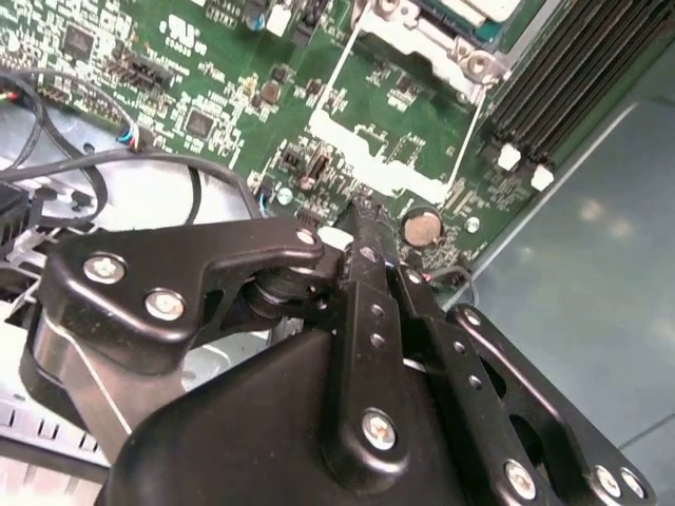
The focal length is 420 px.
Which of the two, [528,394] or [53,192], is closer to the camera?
[528,394]

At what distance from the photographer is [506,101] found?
0.615 ft

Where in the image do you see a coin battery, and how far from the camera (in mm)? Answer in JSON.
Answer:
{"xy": [424, 224], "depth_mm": 218}

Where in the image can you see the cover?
(371,168)

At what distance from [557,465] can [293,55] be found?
173 mm

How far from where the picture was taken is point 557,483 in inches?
3.31

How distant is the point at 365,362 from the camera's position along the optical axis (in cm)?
7.5

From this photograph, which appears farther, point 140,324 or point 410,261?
point 410,261

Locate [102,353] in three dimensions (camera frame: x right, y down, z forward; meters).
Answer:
(-0.037, 0.016, 0.066)

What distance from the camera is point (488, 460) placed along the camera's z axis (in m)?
0.066

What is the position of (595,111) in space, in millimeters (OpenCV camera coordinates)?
(120, -65, 192)

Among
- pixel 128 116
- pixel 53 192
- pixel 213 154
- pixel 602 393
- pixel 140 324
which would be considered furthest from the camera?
pixel 602 393

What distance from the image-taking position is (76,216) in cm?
23.0

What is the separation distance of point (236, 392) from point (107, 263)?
0.104 feet

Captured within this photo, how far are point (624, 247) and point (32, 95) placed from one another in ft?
0.898

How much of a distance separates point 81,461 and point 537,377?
0.214m

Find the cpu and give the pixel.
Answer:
(464, 10)

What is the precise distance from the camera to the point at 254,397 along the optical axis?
64mm

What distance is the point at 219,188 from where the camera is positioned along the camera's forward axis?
0.750 ft

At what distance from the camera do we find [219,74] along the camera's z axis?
7.30 inches
